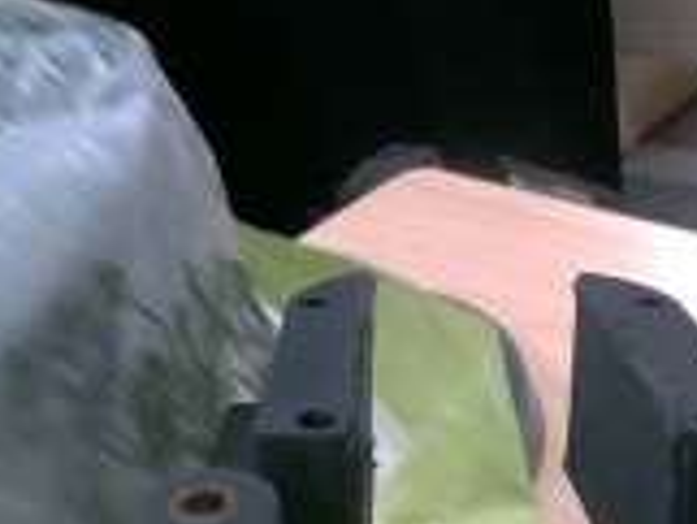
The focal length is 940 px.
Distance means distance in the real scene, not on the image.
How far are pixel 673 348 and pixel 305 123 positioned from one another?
67.29 inches

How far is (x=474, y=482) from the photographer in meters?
0.404

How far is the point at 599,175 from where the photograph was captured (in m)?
1.653

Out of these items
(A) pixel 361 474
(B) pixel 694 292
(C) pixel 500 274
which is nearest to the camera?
(A) pixel 361 474

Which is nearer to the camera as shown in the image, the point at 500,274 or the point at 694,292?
the point at 694,292

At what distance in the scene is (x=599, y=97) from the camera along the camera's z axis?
1.546m

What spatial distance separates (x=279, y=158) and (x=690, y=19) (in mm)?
804

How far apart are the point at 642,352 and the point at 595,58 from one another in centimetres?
151.2

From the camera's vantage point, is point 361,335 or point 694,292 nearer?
point 361,335

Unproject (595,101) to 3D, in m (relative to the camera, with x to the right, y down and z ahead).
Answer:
(0.413, -0.267, 1.565)

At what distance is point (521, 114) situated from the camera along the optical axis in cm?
170.7

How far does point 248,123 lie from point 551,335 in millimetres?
1246

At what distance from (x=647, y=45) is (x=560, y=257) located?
1414 millimetres

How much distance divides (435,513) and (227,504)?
0.336 meters

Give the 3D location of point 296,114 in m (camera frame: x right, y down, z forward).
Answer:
(-0.094, -0.271, 1.755)

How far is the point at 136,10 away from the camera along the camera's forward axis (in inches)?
58.20

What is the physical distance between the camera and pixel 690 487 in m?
0.072

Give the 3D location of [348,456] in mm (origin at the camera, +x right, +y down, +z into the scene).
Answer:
(0, 16, 77)

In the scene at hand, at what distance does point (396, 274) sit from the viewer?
60.2 centimetres

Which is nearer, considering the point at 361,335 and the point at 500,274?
the point at 361,335

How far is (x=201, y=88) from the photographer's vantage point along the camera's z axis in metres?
1.597

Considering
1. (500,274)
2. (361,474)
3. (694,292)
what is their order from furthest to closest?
(500,274)
(694,292)
(361,474)

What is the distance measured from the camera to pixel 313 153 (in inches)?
71.12
